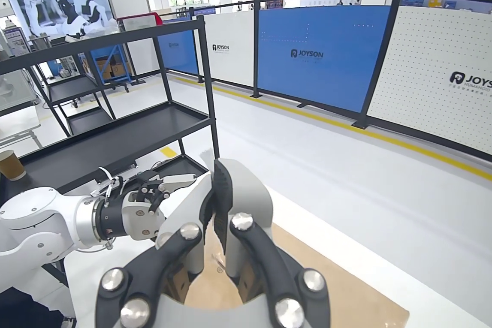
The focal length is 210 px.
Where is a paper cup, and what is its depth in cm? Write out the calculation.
Pixel: (8, 164)
Endpoints: (0, 153), (17, 179)
Span in pixels = sqrt((17 - 0)^2 + (179 - 153)^2) = 31 px
Actual span: about 9.6 cm
Distance = focal length * actual span / span in pixels = 210 * 9.6 / 31 = 65.0 cm
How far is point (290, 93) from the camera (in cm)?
245.3
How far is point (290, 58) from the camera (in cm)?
225.2
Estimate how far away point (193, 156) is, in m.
1.79
